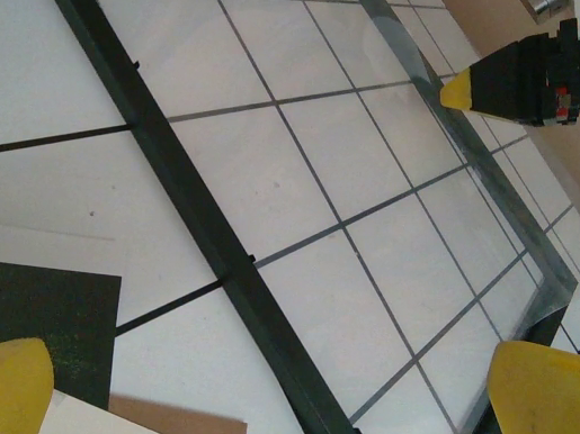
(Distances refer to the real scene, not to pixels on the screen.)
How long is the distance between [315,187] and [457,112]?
0.838 ft

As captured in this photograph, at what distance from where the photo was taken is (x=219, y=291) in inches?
9.23

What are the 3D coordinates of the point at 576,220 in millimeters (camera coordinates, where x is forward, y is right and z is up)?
(549, 341, -4)

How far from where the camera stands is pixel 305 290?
0.268 m

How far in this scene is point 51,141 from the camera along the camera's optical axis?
0.212m

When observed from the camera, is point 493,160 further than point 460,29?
No

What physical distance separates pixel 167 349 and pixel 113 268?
45 millimetres

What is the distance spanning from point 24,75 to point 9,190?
0.217 ft

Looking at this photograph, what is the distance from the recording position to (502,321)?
37.3 cm

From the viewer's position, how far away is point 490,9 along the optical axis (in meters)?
0.615

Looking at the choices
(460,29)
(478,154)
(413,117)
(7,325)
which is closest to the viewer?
(7,325)

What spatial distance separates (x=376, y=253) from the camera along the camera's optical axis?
1.043ft

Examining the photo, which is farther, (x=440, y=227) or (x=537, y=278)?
(x=537, y=278)

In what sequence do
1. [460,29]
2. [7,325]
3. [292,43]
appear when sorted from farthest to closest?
[460,29], [292,43], [7,325]

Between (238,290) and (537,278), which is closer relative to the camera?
(238,290)

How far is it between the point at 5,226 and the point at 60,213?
0.079 ft

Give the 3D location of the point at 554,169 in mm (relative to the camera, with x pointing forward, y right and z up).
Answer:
(578, 334, 61)

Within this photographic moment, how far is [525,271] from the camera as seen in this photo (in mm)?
427

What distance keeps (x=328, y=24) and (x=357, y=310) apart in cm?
26.5

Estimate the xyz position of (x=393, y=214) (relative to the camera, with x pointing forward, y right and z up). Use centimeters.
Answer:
(34.7, 7.9, 0.2)

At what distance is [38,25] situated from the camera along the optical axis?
0.233 meters

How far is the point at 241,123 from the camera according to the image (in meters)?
0.293

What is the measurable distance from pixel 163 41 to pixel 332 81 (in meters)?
0.149
